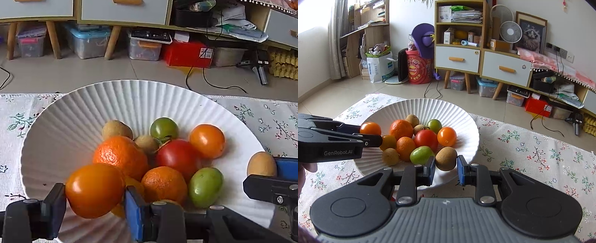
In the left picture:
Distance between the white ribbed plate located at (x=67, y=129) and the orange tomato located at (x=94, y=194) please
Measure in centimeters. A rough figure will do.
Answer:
10
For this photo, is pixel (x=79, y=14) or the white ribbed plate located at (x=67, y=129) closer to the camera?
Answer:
white ribbed plate located at (x=67, y=129)
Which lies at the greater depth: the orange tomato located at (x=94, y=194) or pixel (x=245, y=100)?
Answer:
pixel (x=245, y=100)
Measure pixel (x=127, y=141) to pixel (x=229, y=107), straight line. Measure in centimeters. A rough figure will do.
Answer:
20
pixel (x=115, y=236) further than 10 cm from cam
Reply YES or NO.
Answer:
YES
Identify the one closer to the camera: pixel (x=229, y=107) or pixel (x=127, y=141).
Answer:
pixel (x=127, y=141)
